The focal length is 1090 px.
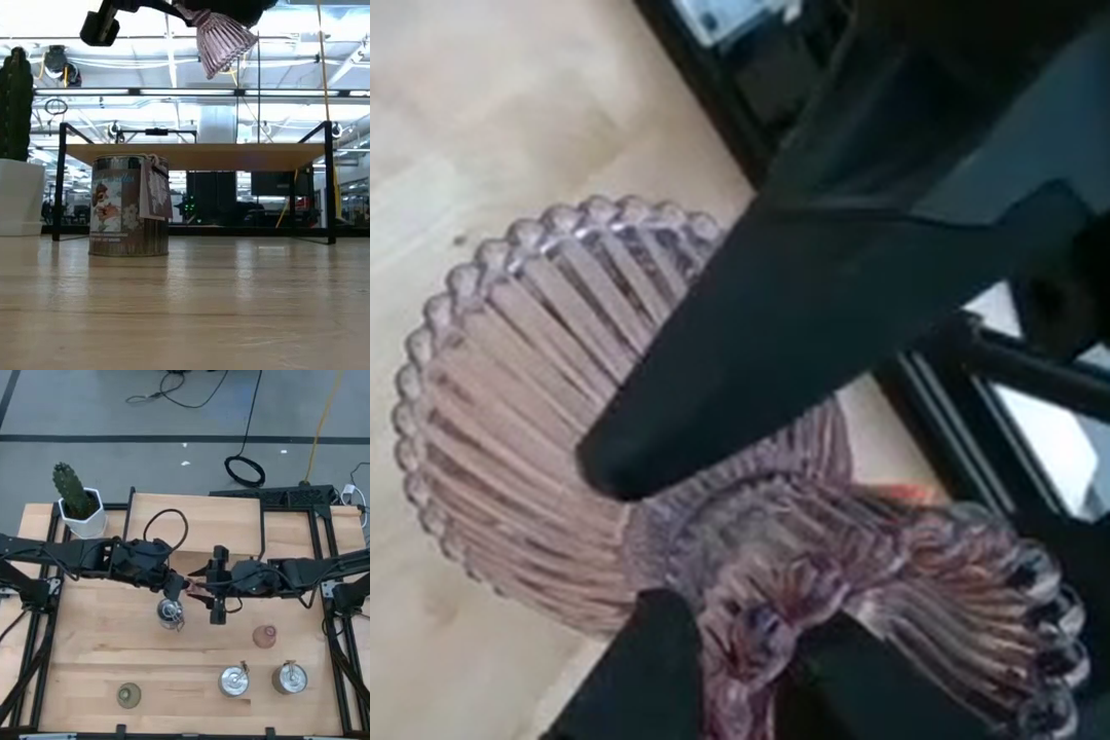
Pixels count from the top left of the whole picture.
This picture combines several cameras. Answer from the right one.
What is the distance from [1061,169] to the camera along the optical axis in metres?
0.110

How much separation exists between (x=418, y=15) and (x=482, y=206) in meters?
0.087

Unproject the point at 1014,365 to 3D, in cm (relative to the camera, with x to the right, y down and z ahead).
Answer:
(14.4, -0.2, 60.0)

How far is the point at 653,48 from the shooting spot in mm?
573

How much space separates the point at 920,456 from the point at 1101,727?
0.524m

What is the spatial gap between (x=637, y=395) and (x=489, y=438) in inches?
1.19

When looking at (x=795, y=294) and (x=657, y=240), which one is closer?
(x=795, y=294)

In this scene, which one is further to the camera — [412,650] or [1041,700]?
[412,650]

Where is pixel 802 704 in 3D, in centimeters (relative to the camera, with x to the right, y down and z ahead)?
(0.5, 2.6, 8.4)

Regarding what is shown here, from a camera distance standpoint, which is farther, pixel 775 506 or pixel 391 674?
pixel 391 674

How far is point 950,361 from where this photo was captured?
614mm

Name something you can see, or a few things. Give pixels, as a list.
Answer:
- pinkish ribbed glass holder (590, 405)

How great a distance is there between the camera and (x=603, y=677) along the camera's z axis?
0.084 meters

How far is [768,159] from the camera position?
59.1cm

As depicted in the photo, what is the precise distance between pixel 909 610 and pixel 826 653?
2.6 cm

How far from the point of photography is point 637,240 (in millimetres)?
131

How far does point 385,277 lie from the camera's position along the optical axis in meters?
0.405

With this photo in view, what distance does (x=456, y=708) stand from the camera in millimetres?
371
